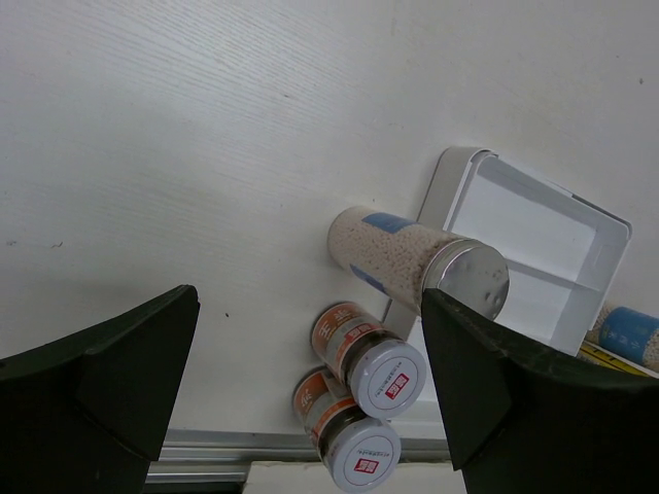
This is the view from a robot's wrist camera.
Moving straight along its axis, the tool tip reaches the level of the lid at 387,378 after 4cm.
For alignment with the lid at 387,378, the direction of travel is right.
